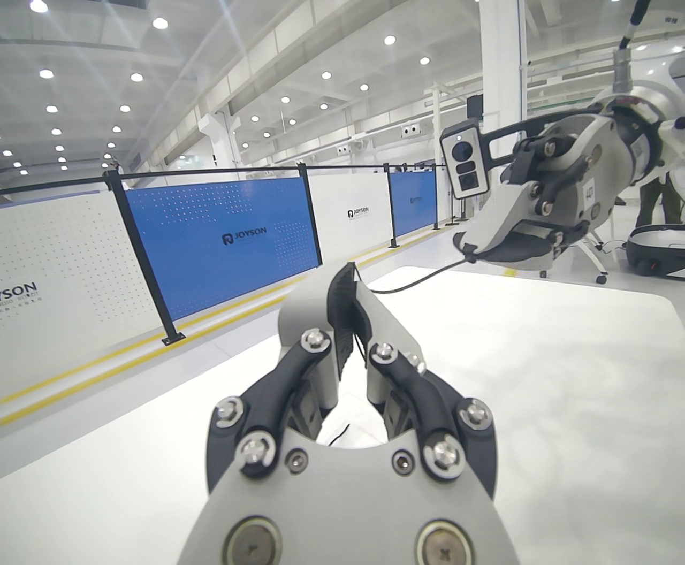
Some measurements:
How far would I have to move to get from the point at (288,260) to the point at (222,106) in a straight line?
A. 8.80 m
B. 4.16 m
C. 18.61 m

B.

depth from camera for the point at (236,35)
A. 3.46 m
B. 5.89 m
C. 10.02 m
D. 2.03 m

A.

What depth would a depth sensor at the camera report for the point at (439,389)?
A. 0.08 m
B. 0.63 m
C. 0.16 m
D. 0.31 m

A.

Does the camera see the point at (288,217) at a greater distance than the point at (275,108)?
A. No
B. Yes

A.

